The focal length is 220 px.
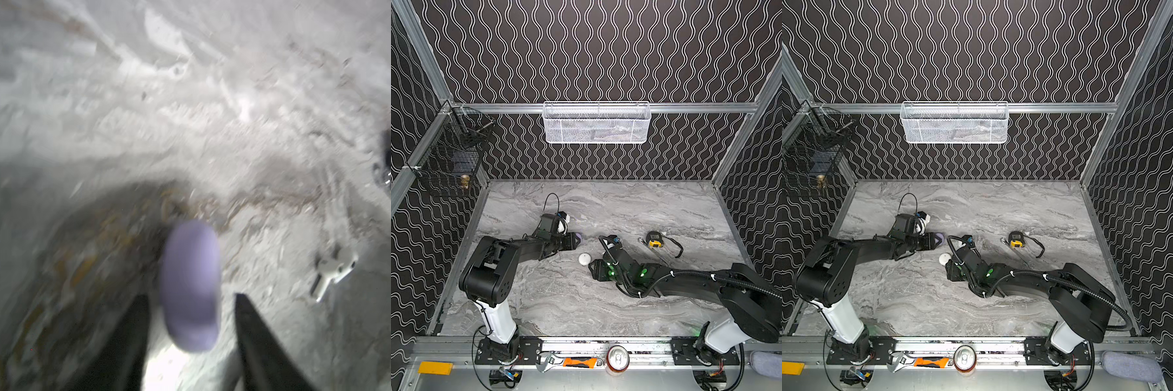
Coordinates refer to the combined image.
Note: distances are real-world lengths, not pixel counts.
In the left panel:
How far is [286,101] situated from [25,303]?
0.210 metres

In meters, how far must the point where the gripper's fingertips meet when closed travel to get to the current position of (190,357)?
0.040

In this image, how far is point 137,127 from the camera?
11.7 centimetres

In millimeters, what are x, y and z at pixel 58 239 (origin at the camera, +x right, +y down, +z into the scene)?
(-59, 17, 94)

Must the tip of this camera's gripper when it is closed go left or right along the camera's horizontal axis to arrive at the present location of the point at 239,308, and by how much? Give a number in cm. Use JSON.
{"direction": "right", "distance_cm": 1.9}

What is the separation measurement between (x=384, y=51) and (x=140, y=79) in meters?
0.391

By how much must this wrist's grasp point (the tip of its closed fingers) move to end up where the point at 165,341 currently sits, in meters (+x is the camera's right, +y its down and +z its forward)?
(-0.013, 0.022, 0.016)

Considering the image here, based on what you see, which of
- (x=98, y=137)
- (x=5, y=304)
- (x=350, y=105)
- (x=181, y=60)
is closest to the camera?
(x=5, y=304)

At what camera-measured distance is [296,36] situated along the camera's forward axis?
20.4 cm

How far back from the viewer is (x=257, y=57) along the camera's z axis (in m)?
0.172

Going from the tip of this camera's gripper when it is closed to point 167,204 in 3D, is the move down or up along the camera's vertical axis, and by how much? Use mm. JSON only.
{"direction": "up", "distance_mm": 41}

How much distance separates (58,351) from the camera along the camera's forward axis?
3.59 inches

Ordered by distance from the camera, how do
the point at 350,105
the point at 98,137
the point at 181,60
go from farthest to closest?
1. the point at 350,105
2. the point at 181,60
3. the point at 98,137

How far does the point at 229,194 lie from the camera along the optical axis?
143mm

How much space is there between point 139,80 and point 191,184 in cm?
6.2

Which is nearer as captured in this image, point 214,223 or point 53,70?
point 53,70

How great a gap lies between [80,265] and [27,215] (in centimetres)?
2.9

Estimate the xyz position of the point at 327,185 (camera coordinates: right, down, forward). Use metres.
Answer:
(0.120, -0.009, 0.199)

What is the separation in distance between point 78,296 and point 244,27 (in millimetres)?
202

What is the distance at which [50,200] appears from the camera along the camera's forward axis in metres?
0.094

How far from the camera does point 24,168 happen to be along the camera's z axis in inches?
3.56

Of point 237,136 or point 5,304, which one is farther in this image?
point 237,136

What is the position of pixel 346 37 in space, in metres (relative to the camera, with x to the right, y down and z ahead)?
(0.184, -0.181, 0.257)

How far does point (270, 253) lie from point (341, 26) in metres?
0.278

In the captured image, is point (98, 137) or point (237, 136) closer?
point (98, 137)

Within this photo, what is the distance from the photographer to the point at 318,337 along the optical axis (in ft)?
0.559

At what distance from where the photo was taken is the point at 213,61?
0.148m
